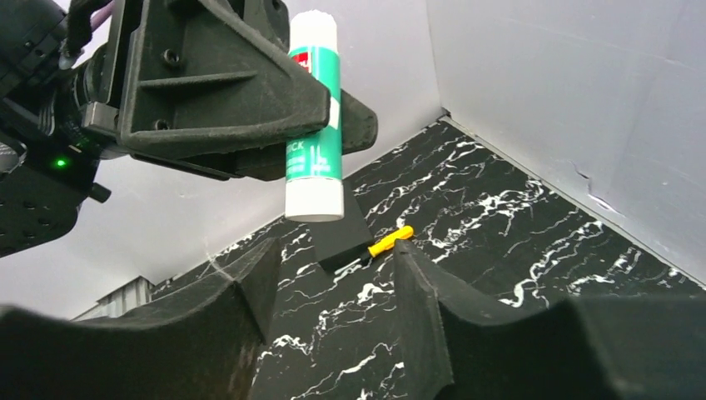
The surface at (430,142) appears at a camera distance of 75.6 centimetres.
As far as I can tell, the surface at (229,326) is 9.1 centimetres from the camera.
The distance from the surface at (134,92) to the surface at (546,87) is 56.7 centimetres.
The depth of the surface at (134,92) is 13.3 centimetres.
The range from the camera to the surface at (546,87) is 53.9 centimetres.
The depth of the surface at (289,80) is 11.8 centimetres.
The camera is separated from the surface at (371,185) by 72.1 centimetres.
The camera is separated from the surface at (146,132) by 13.0 centimetres.
